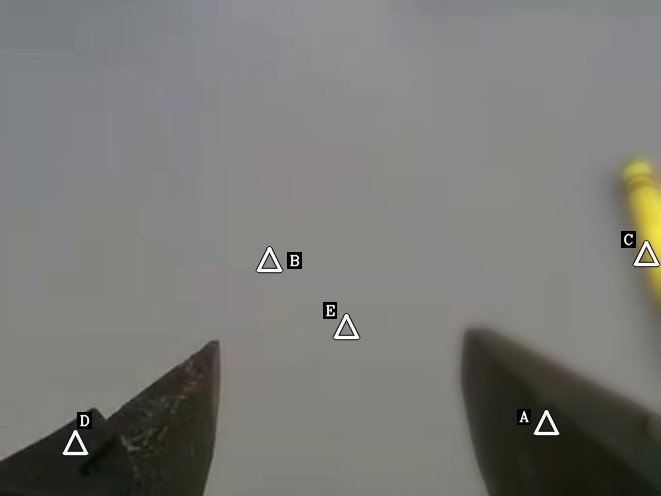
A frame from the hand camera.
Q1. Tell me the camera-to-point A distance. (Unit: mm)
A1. 78 mm

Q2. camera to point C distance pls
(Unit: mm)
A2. 205 mm

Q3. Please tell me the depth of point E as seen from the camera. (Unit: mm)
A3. 191 mm

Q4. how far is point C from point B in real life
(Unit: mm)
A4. 117 mm

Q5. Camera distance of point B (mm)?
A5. 205 mm

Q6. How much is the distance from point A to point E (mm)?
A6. 115 mm

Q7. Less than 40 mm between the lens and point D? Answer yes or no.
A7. No

